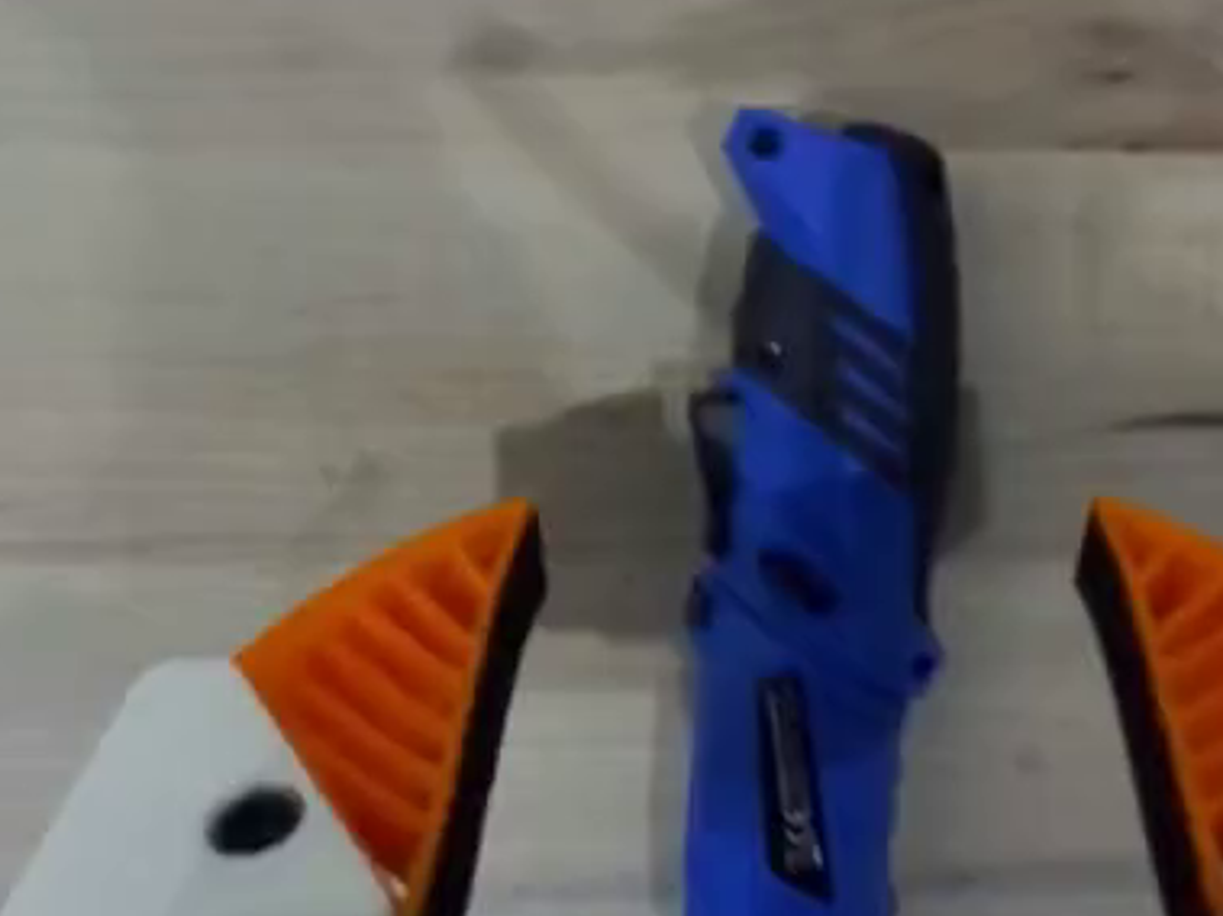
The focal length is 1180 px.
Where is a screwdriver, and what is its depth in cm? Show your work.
Pixel: (821, 520)
Edges: (706, 539), (931, 558)
Apparent size = √((931 - 706)² + (558 - 539)²) = 226 px
Actual size ≈ 4.6 cm
Distance = focal length · actual size / apparent size = 1180 · 4.6 / 226 = 24.0 cm
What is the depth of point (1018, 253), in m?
0.272
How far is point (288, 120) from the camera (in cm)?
25.6
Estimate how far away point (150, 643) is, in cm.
28.1
